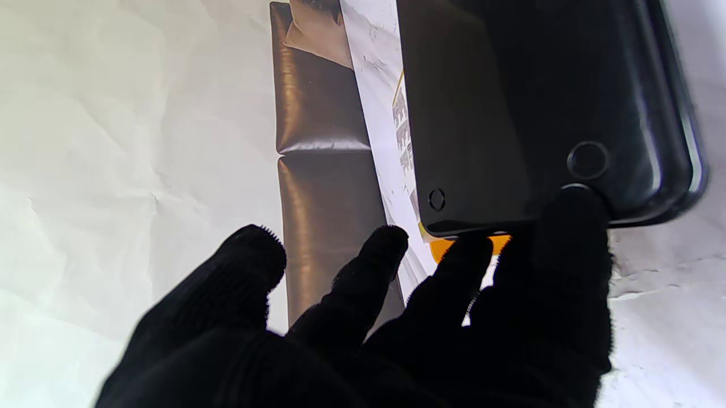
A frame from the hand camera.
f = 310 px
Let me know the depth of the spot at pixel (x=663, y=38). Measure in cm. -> roughly 8.2cm
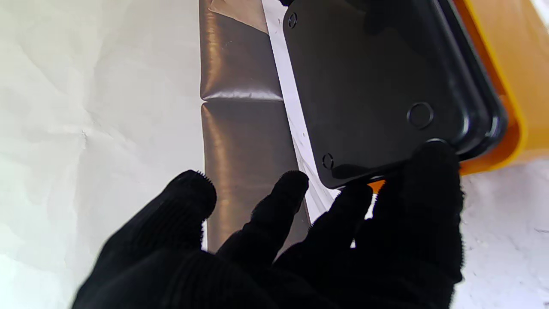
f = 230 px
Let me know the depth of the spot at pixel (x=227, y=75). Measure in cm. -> roughly 52.5cm
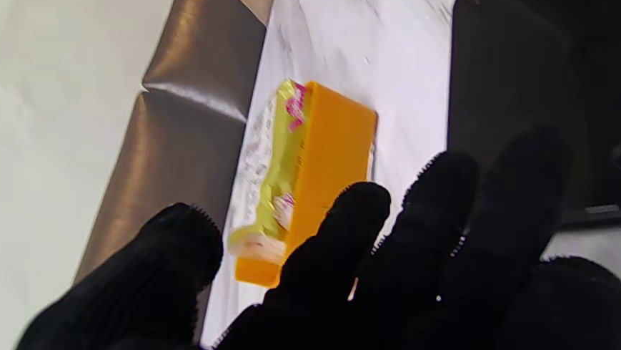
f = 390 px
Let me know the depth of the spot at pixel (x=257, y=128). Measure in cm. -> roughly 35.1cm
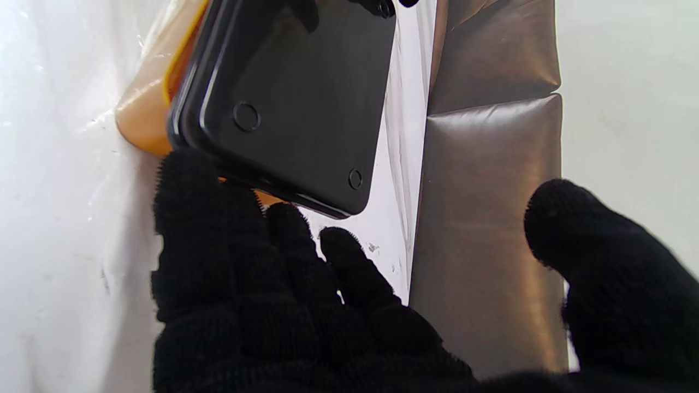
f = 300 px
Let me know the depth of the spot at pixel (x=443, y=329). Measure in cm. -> roughly 38.0cm
